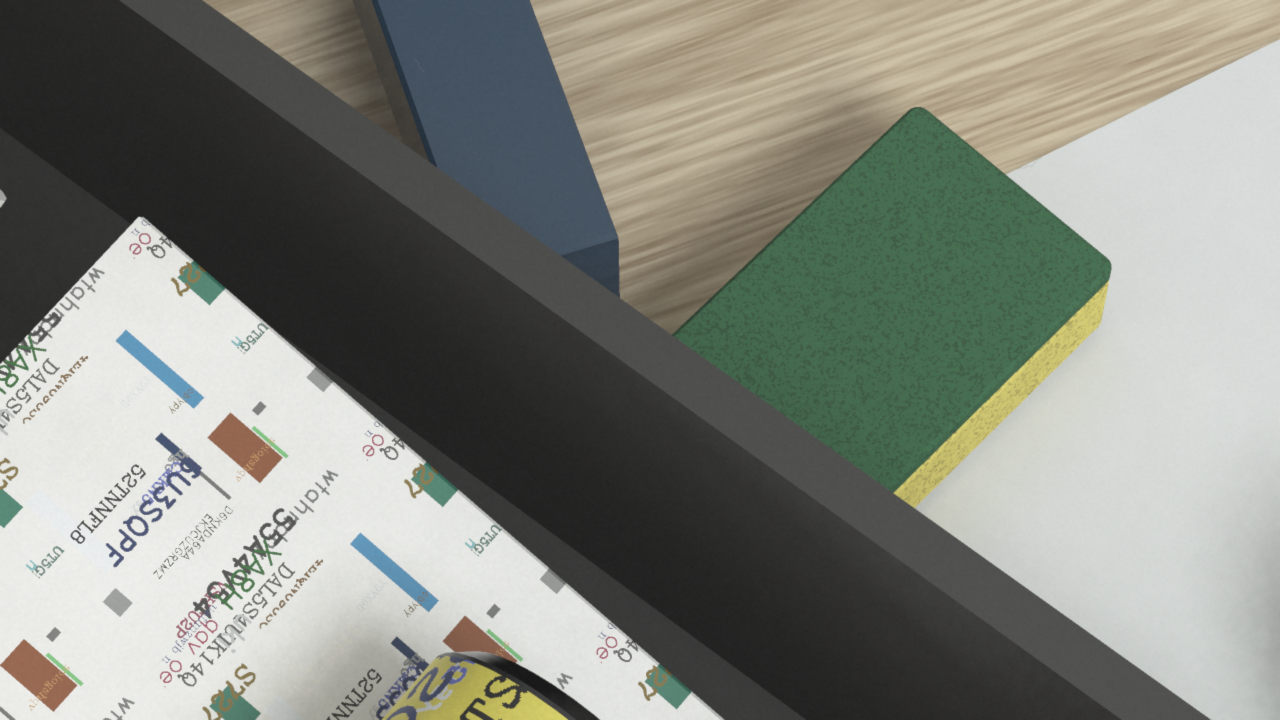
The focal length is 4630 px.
**Question:** In the actual world, the point at <210, 0> is how far from the point at <1099, 54> (millimetres)?
**Answer:** About 208 mm.

**Question:** The sponge at <907, 307> is how far from the camera (millimetres)?
**Answer:** About 1014 mm.

**Question:** How far is the sponge at <907, 307> from the point at <967, 498> (millimetres)?
**Answer:** About 46 mm.

**Question:** how far away is the point at <967, 498> from the camera in this shot
[millimetres]
**Answer:** About 1027 mm.

**Question:** Taking 2000 mm as the threshold, is the point at <524, 167> beyond it from the camera?
**Answer:** No.

**Question:** Of the point at <815, 558> and the point at <1099, 54>, which one is farther from the camera?
**Answer:** The point at <1099, 54>.

**Question:** So how far away from us is the point at <752, 679> in this picture (millimetres)?
**Answer:** About 1005 mm.

